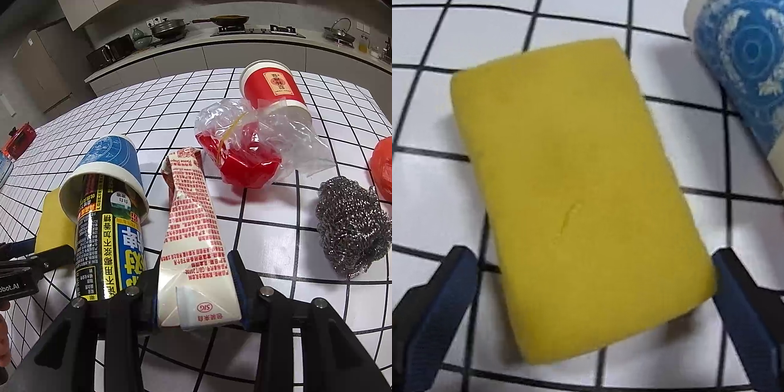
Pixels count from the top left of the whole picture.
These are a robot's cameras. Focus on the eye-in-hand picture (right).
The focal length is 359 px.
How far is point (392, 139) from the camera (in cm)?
13.9
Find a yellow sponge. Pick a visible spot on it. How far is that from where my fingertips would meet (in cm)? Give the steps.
Where the fingertips would meet: at (587, 250), depth ≈ 13.1 cm
Yellow sponge: at (576, 193), depth ≈ 11.3 cm
Ahead = object depth − fingertip depth = 11.3 − 13.1 = -1.8 cm
Right of the fingertips ≈ -0.4 cm
Down from the fingertips ≈ -2.3 cm
Distance = √(ahead² + right² + down²) = √((-1.8)² + (-0.4)² + (-2.3)²) = 2.9 cm
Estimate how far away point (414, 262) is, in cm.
12.1
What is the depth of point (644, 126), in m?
0.124
